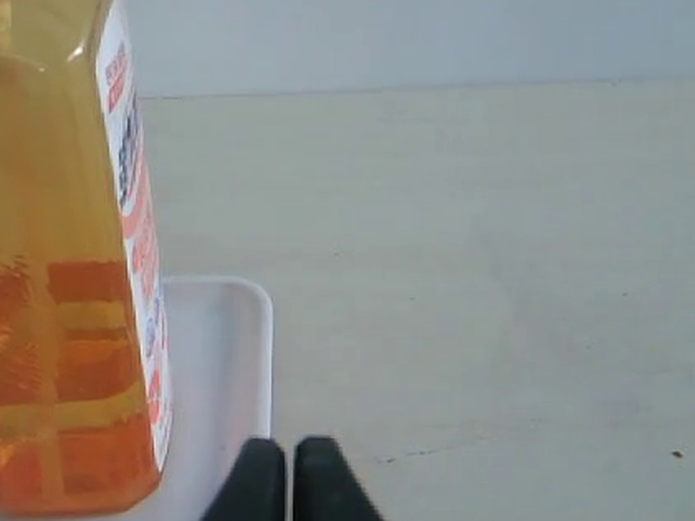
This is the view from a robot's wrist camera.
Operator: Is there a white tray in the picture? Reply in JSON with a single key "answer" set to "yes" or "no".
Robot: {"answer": "yes"}
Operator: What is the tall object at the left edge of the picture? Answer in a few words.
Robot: a bottle of amber liquid
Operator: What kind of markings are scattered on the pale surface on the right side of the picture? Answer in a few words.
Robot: small dark specks and scratches
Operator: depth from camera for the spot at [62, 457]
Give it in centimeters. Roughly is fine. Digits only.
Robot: 29
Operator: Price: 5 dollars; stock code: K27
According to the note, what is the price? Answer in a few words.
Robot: 5 dollars
